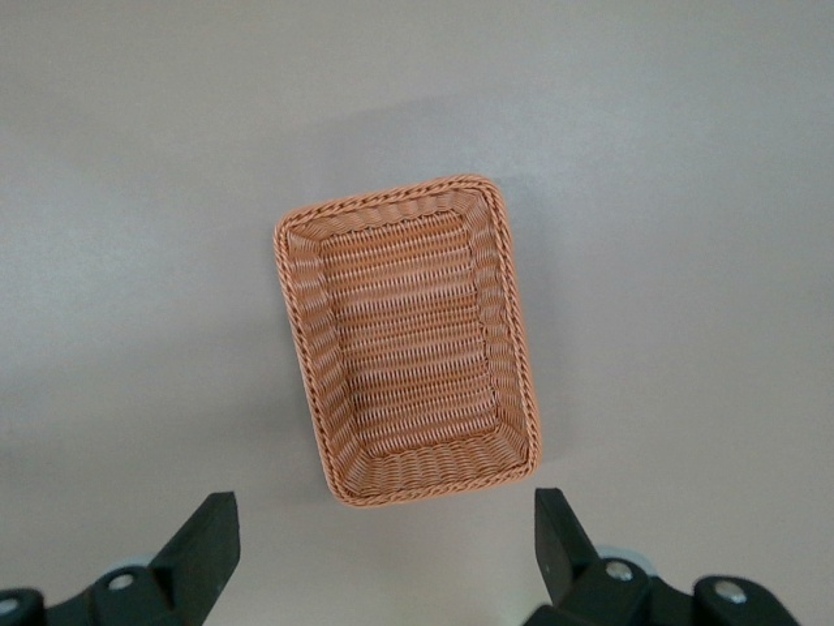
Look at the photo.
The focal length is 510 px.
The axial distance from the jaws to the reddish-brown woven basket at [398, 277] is 43.4 cm.
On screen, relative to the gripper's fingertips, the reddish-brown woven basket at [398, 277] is higher.
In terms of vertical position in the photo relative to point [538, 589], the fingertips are further up.
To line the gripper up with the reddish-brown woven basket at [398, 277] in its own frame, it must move 5.4 cm up.
